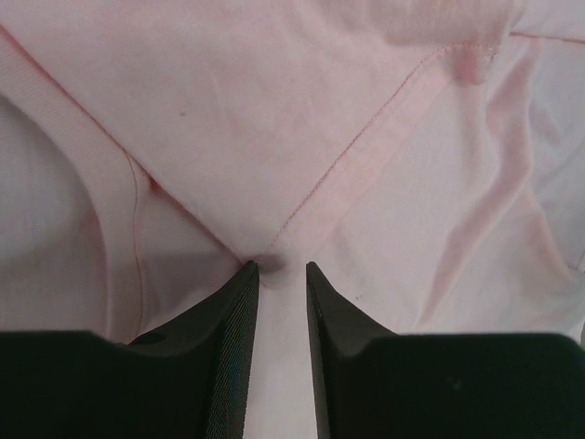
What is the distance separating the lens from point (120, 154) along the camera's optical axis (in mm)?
120

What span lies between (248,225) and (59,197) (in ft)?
0.224

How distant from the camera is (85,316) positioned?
12.6 centimetres

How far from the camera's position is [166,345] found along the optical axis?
0.067 m

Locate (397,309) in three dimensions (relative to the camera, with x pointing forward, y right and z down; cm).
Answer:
(22.6, 6.6, 5.6)

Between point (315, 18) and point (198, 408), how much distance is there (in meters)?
0.143

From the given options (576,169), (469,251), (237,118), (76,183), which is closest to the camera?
(76,183)

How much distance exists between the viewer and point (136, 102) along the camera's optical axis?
0.119 m

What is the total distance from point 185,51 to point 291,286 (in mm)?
109

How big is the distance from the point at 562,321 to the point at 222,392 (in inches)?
18.16

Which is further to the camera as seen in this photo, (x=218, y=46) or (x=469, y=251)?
(x=469, y=251)

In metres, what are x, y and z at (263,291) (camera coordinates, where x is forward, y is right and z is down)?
(0.167, -0.013, 0.033)

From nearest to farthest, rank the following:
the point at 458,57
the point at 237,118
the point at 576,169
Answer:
the point at 237,118 < the point at 458,57 < the point at 576,169

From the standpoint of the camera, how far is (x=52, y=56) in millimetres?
104

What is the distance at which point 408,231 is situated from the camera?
21.1 cm

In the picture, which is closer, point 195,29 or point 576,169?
point 195,29

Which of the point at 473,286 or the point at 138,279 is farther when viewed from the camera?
the point at 473,286

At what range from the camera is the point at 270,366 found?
0.594 feet

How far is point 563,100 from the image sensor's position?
0.882ft

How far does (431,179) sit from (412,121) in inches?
1.54

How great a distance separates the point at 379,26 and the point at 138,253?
0.140 meters

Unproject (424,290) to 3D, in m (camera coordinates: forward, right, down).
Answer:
(0.237, 0.087, 0.047)

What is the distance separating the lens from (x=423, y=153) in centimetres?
20.0
